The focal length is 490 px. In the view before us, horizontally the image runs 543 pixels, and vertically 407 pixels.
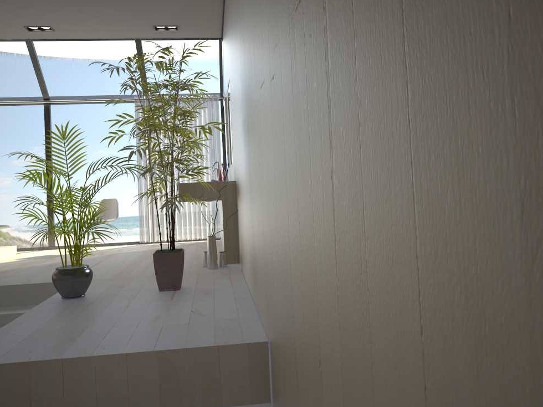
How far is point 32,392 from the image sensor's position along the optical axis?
206 centimetres

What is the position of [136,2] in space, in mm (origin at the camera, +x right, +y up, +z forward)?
(-1447, 2156, 5156)

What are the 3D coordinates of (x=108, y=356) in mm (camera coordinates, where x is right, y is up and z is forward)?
(-681, -639, 2094)

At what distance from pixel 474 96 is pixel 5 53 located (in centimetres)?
1797

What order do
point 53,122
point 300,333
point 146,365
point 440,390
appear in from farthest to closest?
point 53,122 > point 146,365 > point 300,333 > point 440,390

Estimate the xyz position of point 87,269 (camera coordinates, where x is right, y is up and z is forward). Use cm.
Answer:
(-124, -44, 333)

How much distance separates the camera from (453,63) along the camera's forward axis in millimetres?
431

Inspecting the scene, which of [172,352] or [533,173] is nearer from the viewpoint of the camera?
[533,173]

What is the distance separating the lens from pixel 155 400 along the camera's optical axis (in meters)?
2.12

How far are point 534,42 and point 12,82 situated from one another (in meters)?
17.8

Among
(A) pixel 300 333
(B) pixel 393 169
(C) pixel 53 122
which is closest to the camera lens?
(B) pixel 393 169

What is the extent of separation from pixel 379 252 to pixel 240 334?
174cm

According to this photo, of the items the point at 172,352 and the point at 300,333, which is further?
the point at 172,352

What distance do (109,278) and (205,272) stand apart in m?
0.79

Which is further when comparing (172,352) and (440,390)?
(172,352)

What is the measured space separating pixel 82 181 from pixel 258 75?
15.8 metres

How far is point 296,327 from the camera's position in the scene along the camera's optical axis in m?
1.40

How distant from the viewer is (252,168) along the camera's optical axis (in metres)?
2.64

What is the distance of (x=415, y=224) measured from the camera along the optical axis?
0.54m

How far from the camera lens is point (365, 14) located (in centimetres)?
66

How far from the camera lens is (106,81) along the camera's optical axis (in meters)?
16.8

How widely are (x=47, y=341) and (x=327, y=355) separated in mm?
1780

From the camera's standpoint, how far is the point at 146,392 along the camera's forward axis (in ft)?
6.94
